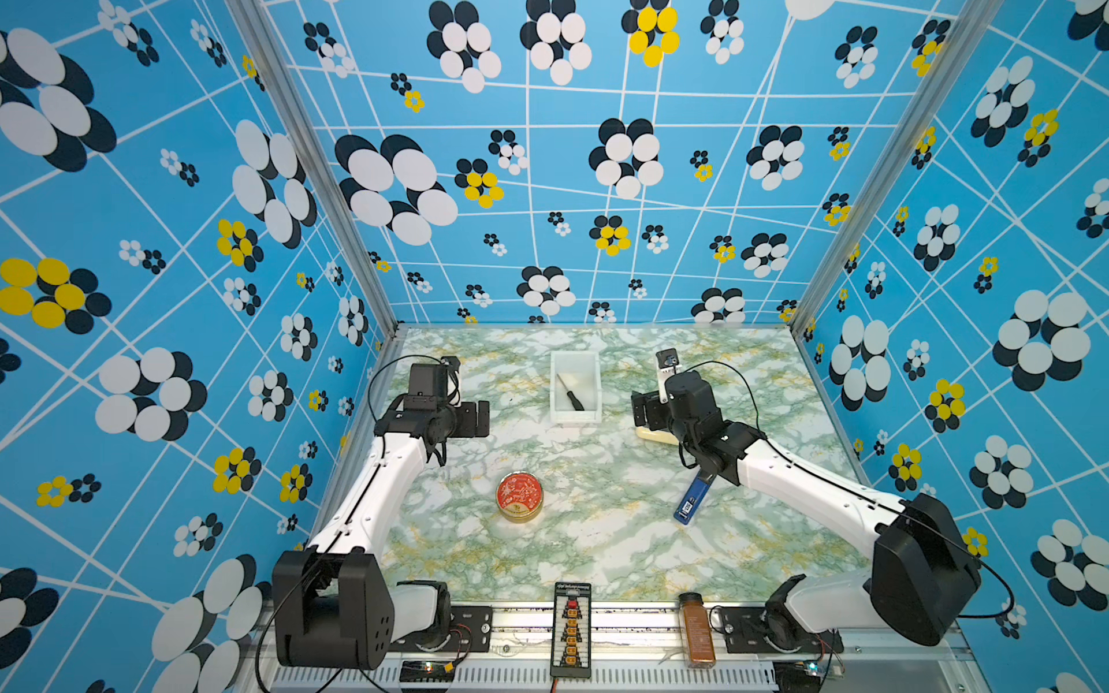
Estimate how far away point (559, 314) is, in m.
1.24
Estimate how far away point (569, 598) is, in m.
0.78
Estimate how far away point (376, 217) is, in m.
1.00
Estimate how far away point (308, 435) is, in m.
0.92
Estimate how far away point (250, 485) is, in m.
0.74
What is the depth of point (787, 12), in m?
0.72
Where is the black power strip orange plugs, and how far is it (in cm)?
(571, 658), 70.6 cm
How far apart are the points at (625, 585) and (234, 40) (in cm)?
115.7
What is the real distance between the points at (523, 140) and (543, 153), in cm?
5.0
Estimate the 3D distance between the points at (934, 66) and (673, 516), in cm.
96.0
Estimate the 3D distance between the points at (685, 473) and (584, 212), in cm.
64.5
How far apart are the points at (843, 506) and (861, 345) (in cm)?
68.4
